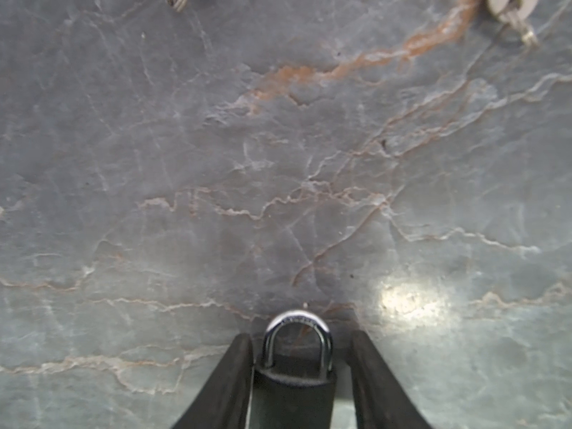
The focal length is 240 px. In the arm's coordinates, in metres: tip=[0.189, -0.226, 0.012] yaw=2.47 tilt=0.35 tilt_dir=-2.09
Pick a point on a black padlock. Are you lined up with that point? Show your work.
Black padlock: pixel (292, 394)
Spot straight below the gripper: (294, 342)
Error right in the picture ≈ -0.001 m
Error up in the picture ≈ -0.012 m
Picture right, in the arm's axes = (cos(yaw), sin(yaw)) = (cos(2.47), sin(2.47)) = (-0.783, 0.622)
Picture up, in the arm's axes = (-sin(yaw), cos(yaw)) = (-0.622, -0.783)
Move = error right * picture right + error up * picture up = -0.001 * (-0.783, 0.622) + (-0.012) * (-0.622, -0.783) = (0.008, 0.009) m
Target = tip + move = (0.189, -0.226) + (0.008, 0.009) = (0.197, -0.217) m
Length of the move = sqrt(0.008^2 + 0.009^2) = 0.012 m
Lined up (within 0.02 m)? 0.012 < 0.02, so yes
